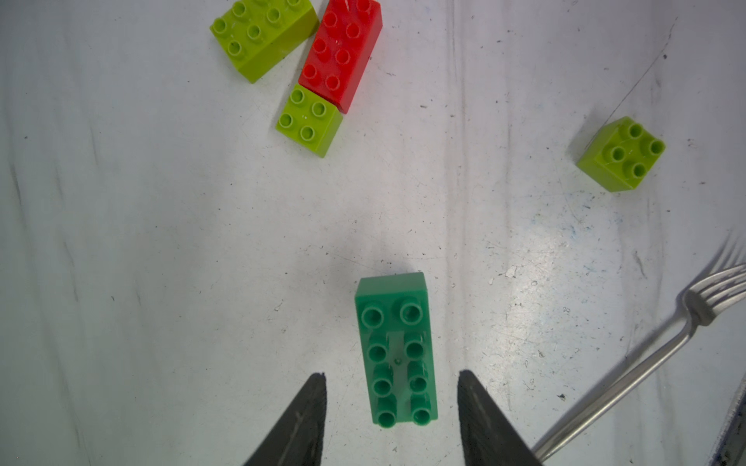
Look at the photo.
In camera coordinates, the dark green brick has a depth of twelve centimetres.
